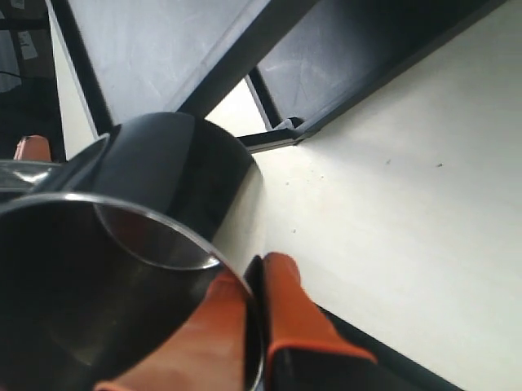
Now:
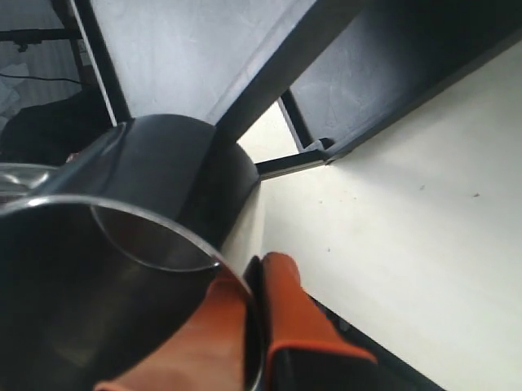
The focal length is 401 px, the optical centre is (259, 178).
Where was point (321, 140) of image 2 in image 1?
[291, 119]
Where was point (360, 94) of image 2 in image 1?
[330, 71]
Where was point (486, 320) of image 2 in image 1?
[447, 287]
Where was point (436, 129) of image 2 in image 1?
[404, 105]
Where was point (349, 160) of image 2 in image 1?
[317, 139]
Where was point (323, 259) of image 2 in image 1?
[288, 240]
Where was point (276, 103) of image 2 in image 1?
[244, 81]
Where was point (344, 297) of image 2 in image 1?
[309, 277]
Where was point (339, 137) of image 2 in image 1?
[309, 115]
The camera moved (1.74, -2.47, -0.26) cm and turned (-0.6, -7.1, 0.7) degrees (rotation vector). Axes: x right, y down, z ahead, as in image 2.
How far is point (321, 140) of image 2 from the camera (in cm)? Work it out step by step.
In image 1: (291, 119)
Lens distortion: small
Without the rotation = (291, 119) rotated by (0.6, 7.1, -0.7) degrees = (341, 113)
Disparity in y = 113 - 140 = -27 px
Pixels from centre = 113 - 178 = -65 px
Depth = (focal length * move down - pixels from centre * move ahead) / disparity = (401 * (-2.47) - (-65) * (-0.26)) / (-27) = (-990.47 - 16.9) / (-27) = -1007.37 / (-27) = 37.3 cm
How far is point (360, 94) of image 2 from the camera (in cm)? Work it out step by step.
In image 1: (330, 71)
Lens distortion: small
Without the rotation = (330, 71) rotated by (0.6, 7.1, -0.7) degrees = (382, 62)
Disparity in y = 62 - 94 = -32 px
Pixels from centre = 62 - 178 = -116 px
Depth = (focal length * move down - pixels from centre * move ahead) / disparity = (401 * (-2.47) - (-116) * (-0.26)) / (-32) = (-990.47 - 30.16) / (-32) = -1020.63 / (-32) = 31.9 cm
